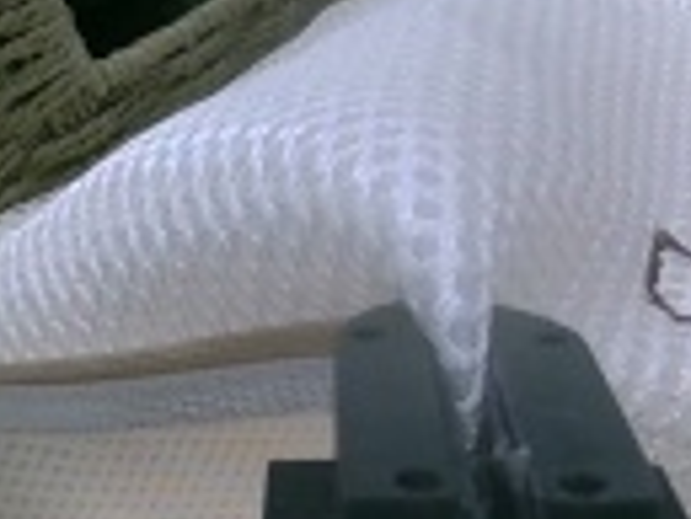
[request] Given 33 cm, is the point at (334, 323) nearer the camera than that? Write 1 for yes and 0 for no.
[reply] 1
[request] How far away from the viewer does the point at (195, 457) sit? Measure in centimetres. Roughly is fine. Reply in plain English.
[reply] Looking through the camera, the point at (195, 457) is about 16 cm away.
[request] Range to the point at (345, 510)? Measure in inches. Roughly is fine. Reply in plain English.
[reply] The point at (345, 510) appears at a camera distance of 3 in.
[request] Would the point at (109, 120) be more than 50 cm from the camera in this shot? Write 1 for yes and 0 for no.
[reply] 0
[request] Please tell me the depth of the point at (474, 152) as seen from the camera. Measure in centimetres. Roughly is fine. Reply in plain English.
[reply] From where the picture was taken, the point at (474, 152) is about 16 cm away.
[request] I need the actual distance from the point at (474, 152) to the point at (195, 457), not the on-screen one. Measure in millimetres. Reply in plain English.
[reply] As the crow flies, the point at (474, 152) to the point at (195, 457) is 57 mm.
